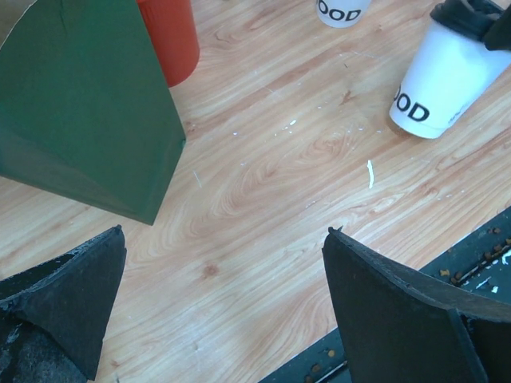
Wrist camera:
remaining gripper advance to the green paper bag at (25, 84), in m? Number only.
0.051
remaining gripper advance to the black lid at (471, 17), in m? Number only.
0.193
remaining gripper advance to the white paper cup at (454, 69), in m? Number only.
0.190
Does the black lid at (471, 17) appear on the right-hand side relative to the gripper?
yes
